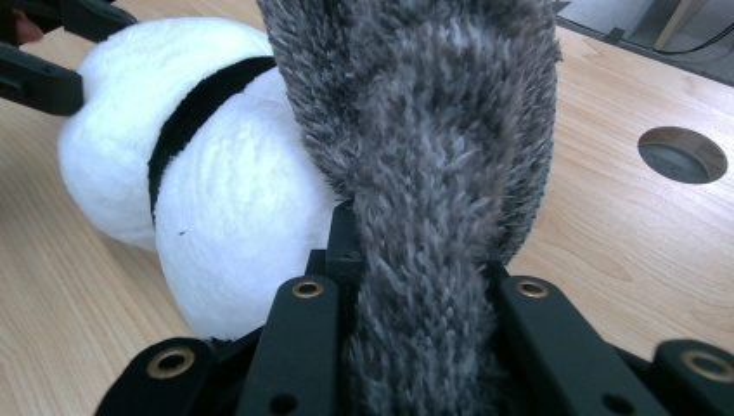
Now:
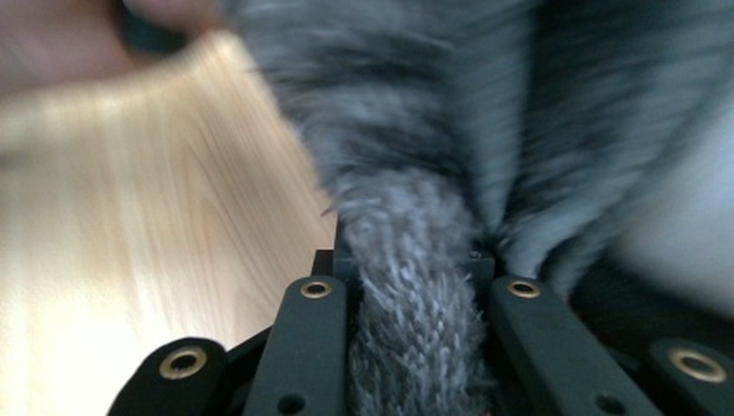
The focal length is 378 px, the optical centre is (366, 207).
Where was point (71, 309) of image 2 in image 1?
out of view
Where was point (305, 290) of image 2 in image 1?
on the gripper
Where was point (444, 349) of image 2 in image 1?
moved
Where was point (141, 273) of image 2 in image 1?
out of view
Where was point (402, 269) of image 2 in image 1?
moved
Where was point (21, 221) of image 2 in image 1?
out of view
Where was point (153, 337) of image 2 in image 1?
out of view
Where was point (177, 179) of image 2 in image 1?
out of view
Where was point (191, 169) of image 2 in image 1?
out of view
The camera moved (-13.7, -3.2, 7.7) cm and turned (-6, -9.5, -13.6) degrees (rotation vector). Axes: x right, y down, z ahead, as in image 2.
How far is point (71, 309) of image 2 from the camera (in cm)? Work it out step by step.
Match in image 1: out of view, so can't triangulate
Estimated depth ≈ 18.5 cm
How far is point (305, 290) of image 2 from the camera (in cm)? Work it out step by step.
Match in image 1: it moves with the camera, so can't triangulate
Estimated depth ≈ 7.5 cm
